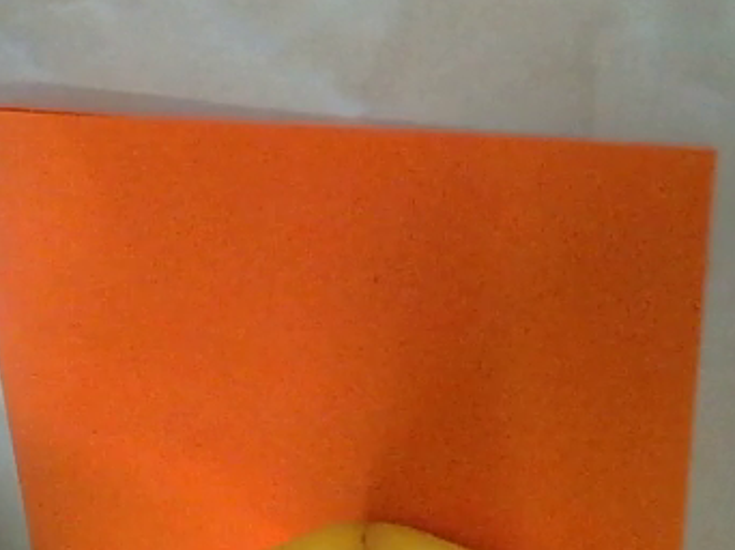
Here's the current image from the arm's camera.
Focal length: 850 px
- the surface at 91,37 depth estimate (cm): 10
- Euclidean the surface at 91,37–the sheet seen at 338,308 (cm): 4
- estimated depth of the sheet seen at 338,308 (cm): 9
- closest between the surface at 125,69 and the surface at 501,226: surface at 501,226
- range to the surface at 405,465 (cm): 9
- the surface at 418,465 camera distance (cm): 9
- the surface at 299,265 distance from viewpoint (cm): 9
